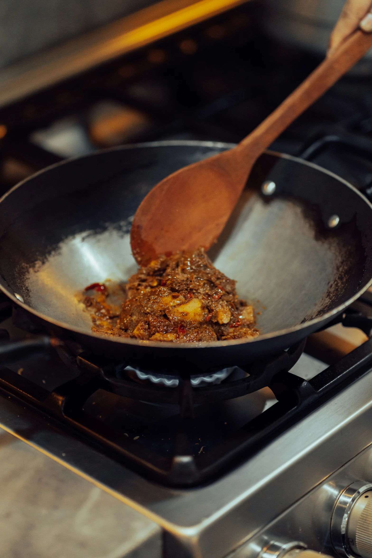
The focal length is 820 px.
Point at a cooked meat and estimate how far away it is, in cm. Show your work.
Position in the image: (174, 303)
Edges: (86, 303), (250, 306)
Size in pixels = √((250 - 86)² + (306 - 303)²) = 164 px
Actual size ≈ 13.1 cm
Distance = focal length · actual size / size in pixels = 820 · 13.1 / 164 = 65.5 cm
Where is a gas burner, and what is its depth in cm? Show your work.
Position in the image: (175, 380)
Edges: (123, 370), (244, 375)
Size in pixels = √((244 - 123)² + (375 - 370)²) = 121 px
Actual size ≈ 9.1 cm
Distance = focal length · actual size / size in pixels = 820 · 9.1 / 121 = 61.7 cm
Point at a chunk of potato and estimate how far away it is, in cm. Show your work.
Position in the image: (188, 311)
Edges: (166, 313), (206, 310)
Size in pixels = √((206 - 166)² + (313 - 310)²) = 40 px
Actual size ≈ 3.1 cm
Distance = focal length · actual size / size in pixels = 820 · 3.1 / 40 = 63.5 cm
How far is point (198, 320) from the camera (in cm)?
63.2
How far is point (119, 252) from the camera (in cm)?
74.4
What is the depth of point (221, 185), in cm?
72.9
